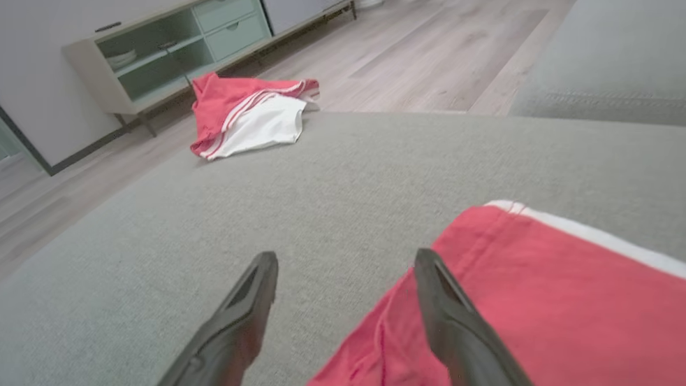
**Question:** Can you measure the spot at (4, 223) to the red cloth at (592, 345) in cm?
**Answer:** 209.6cm

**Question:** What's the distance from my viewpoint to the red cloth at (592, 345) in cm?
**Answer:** 10.8cm

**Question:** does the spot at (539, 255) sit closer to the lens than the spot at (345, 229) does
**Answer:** yep

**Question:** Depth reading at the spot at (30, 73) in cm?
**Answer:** 166.2cm

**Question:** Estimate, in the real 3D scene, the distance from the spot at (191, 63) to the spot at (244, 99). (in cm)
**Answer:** 180.3cm

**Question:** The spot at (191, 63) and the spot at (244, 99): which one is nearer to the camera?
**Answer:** the spot at (244, 99)

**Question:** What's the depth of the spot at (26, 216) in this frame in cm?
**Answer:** 146.3cm

